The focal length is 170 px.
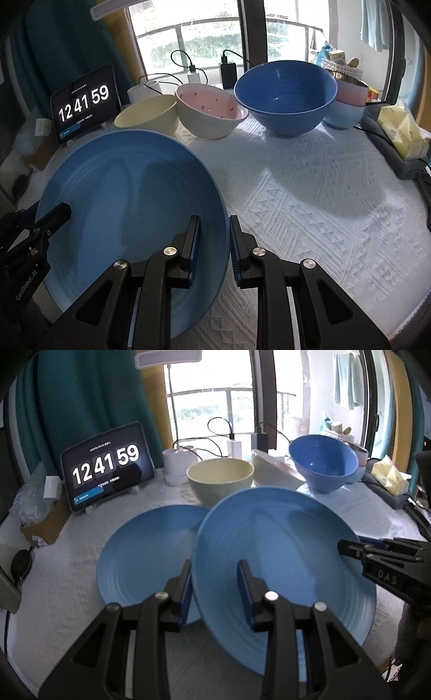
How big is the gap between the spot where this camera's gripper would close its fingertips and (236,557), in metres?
0.020

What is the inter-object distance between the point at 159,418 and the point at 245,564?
429mm

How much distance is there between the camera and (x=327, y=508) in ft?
0.550

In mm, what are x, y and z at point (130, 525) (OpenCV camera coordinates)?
(-134, 3, 237)

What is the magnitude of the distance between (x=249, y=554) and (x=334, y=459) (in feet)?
1.207

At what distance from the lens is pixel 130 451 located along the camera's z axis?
0.354m

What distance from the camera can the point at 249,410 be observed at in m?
1.700

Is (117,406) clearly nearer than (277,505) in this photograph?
No

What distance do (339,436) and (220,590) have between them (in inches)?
23.12

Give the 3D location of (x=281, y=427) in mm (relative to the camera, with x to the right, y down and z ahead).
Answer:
(934, -1350, 1894)

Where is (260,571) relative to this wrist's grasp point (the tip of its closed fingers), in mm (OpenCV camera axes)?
(40, 6, 4)

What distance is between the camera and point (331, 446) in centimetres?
29.8

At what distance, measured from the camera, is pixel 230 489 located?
9.48 inches

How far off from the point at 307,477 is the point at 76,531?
506 mm

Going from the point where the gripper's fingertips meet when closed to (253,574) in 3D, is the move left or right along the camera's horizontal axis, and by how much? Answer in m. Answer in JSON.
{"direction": "right", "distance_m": 0.033}

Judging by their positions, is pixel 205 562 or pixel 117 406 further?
pixel 117 406

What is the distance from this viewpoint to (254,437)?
40.3 centimetres

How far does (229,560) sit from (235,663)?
102mm

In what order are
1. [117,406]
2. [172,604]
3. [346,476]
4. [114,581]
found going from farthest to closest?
[117,406] > [346,476] > [114,581] > [172,604]

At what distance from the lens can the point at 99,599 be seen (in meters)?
0.163

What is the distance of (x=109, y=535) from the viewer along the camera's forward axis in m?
0.258

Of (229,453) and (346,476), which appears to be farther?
(229,453)

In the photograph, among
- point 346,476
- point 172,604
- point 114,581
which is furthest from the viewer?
point 346,476

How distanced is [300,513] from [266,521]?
0.048 meters

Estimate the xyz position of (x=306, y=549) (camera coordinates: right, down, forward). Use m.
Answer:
(0.096, 0.027, 0.152)

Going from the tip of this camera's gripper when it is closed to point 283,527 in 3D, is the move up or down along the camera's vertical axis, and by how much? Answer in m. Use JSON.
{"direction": "up", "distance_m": 0.031}

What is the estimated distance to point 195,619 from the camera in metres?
0.129
